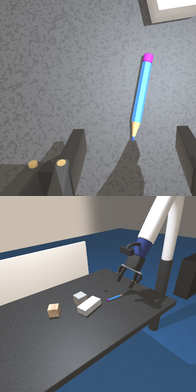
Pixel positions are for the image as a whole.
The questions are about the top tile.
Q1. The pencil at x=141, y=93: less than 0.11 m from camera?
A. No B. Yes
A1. A

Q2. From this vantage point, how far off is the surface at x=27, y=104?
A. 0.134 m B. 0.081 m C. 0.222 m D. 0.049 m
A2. C

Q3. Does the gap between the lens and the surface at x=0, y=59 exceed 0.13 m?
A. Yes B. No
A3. A

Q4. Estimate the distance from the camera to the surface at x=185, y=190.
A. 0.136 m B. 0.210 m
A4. B

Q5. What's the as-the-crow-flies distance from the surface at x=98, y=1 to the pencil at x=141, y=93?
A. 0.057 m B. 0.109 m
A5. B

